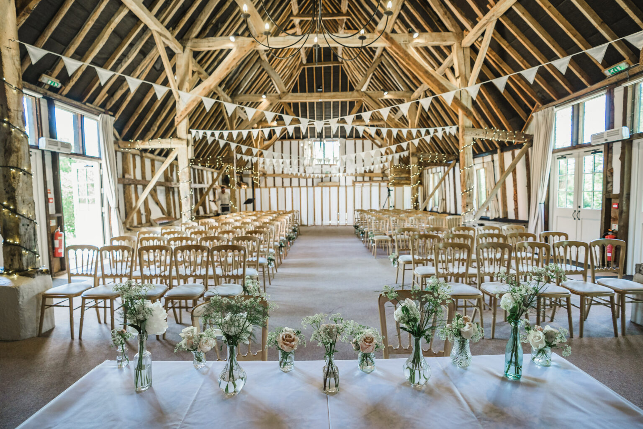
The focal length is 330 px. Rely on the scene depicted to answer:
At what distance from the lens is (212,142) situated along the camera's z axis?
15078 millimetres

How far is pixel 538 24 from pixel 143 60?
28.8 feet

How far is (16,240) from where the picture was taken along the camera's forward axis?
154 inches

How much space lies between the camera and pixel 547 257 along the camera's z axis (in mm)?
4035

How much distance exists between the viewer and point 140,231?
20.1 feet

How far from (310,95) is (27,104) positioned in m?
8.76

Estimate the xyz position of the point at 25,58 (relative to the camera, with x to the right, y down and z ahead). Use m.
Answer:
(-5.16, -2.72, 5.81)

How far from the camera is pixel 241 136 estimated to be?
15352mm

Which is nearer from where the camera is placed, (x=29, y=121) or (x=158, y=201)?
(x=29, y=121)

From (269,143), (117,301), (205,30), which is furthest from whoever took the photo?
(269,143)

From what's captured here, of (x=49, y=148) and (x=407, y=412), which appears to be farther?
(x=49, y=148)

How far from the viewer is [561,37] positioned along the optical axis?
21.7 ft

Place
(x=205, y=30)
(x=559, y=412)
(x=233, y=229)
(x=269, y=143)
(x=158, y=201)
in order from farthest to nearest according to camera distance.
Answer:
1. (x=269, y=143)
2. (x=158, y=201)
3. (x=205, y=30)
4. (x=233, y=229)
5. (x=559, y=412)

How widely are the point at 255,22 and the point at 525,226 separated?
8878mm

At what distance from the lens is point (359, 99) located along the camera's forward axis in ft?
45.2

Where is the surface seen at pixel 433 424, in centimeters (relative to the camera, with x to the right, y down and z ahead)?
(46, 86, 137)

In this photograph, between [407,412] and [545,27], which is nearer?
[407,412]

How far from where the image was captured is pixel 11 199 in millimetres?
3846

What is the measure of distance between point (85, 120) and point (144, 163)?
315cm

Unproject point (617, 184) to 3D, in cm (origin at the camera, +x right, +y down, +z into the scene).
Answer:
(580, -60, 655)

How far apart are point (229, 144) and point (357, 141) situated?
27.1 ft

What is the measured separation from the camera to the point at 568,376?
175cm

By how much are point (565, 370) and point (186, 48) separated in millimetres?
9407
